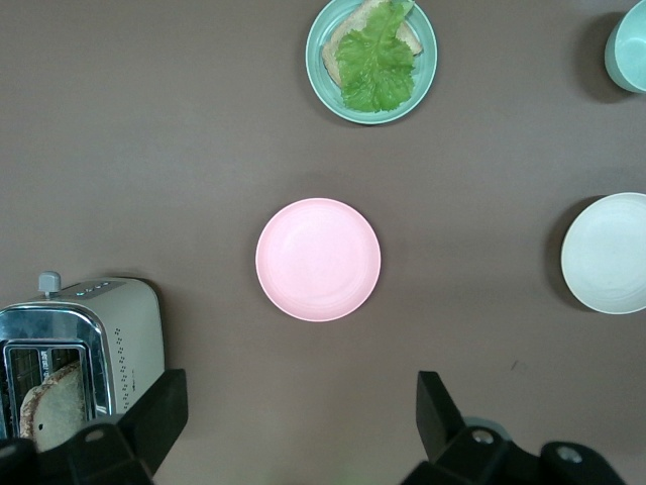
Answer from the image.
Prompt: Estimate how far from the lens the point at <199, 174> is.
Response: 627 millimetres.

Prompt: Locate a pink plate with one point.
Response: <318, 260>

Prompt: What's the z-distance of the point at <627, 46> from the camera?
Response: 583 millimetres.

